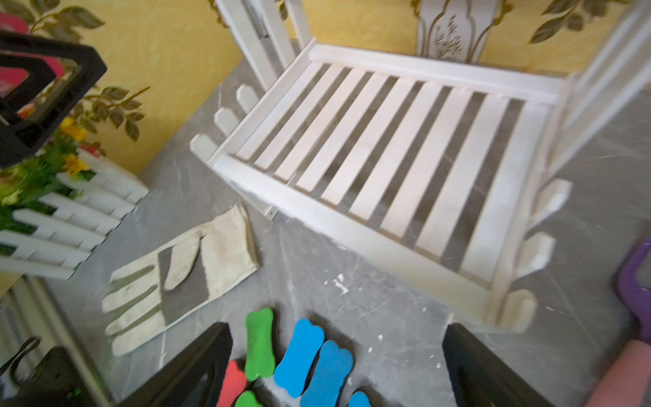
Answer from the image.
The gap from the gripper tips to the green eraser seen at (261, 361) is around 23 centimetres.
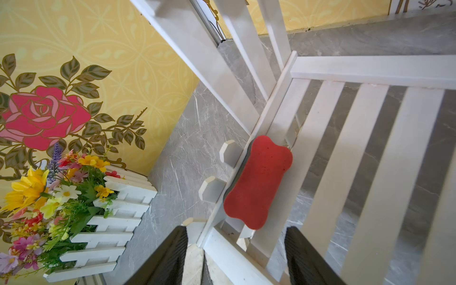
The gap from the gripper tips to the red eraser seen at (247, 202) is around 4 centimetres.
